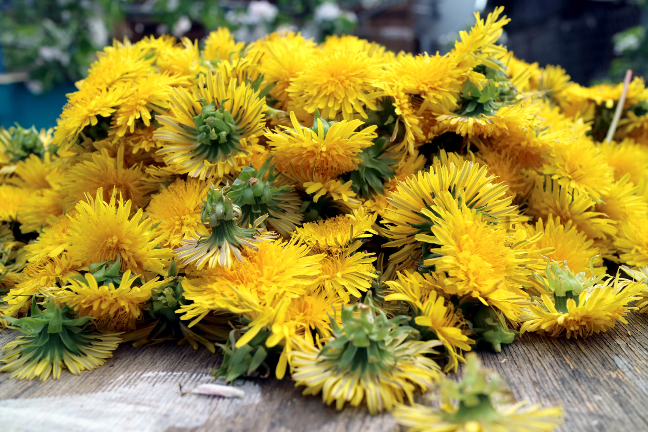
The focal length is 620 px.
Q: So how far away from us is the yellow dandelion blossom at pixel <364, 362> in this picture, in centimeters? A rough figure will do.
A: 17 centimeters
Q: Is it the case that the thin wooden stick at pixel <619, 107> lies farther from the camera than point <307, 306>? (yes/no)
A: yes
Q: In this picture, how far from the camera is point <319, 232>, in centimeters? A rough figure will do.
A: 21 centimeters
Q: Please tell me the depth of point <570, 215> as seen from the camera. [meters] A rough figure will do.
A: 0.24 meters
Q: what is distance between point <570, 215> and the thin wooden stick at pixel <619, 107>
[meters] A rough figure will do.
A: 0.09 meters
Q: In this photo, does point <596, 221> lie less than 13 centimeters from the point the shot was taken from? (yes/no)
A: no
